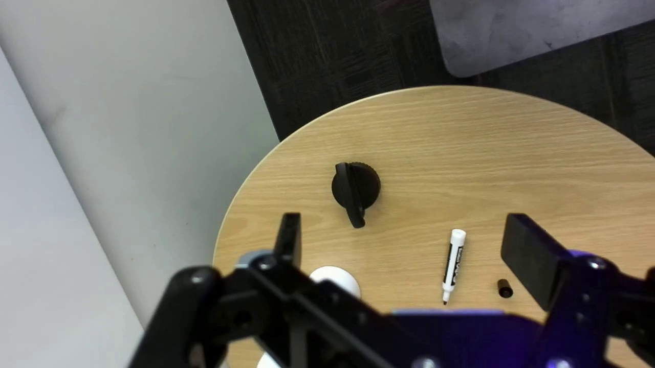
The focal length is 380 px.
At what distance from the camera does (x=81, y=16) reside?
2.030ft

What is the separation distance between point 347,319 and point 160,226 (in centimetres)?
64.8

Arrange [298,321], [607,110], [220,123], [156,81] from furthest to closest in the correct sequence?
[607,110], [220,123], [156,81], [298,321]

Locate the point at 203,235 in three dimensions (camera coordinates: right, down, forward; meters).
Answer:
(-0.256, 0.101, 0.762)

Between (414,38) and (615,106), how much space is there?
589mm

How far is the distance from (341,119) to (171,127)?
412 mm

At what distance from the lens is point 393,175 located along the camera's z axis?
1.736 feet

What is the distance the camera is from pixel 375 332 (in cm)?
7.9

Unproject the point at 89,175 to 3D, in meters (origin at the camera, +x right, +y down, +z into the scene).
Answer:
(-0.356, -0.015, 0.556)

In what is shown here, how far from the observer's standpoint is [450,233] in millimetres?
532

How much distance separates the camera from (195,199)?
0.77m

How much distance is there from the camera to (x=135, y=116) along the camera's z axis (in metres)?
0.67

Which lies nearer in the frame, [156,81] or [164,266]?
[164,266]

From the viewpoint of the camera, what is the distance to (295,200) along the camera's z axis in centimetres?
57.6

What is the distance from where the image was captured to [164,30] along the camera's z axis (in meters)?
0.82

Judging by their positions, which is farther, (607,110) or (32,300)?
(607,110)

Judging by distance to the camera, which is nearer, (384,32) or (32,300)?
(32,300)

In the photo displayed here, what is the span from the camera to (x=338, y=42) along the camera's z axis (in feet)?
3.92

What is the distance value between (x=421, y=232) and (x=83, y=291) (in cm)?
45.5

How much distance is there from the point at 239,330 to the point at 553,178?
19.07 inches

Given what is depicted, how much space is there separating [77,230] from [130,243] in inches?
4.18

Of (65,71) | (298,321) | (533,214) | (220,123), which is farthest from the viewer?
(220,123)

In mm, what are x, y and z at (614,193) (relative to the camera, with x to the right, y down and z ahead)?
(354, 11, 468)
